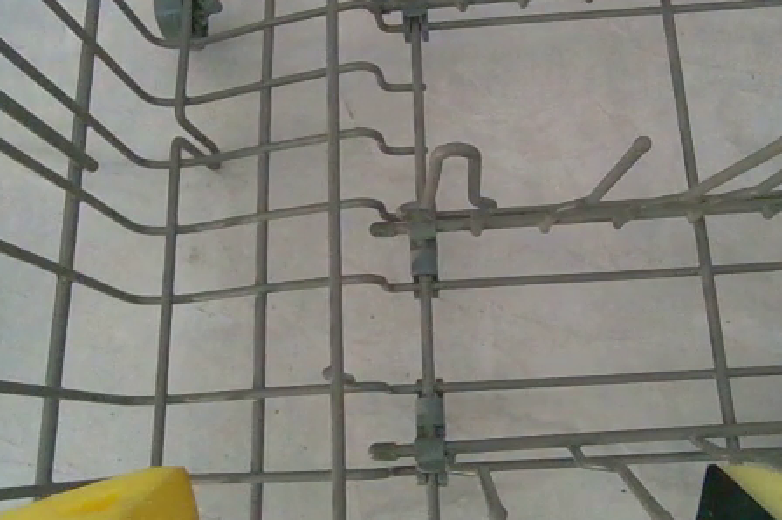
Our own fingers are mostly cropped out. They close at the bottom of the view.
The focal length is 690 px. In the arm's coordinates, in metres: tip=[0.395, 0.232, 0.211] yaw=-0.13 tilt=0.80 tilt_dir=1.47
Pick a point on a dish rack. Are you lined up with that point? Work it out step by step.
Dish rack: at (41, 130)
Going straight down, the gripper lands at: (461, 494)
Offset right in the picture: about -0.131 m
Offset up in the picture: about 0.109 m
Picture right, in the arm's axes = (cos(yaw), sin(yaw)) = (cos(-0.13), sin(-0.13)) = (0.992, -0.130)
Picture up, in the arm's axes = (-sin(yaw), cos(yaw)) = (0.130, 0.992)
Move = offset right * picture right + offset up * picture up = -0.131 * (0.992, -0.130) + 0.109 * (0.130, 0.992) = (-0.116, 0.125) m
Target = tip + move = (0.395, 0.232) + (-0.116, 0.125) = (0.279, 0.357) m
Distance to move = sqrt((-0.116)^2 + 0.125^2) = 0.171 m
Lined up (within 0.02 m)? 0.171 >= 0.02, so no
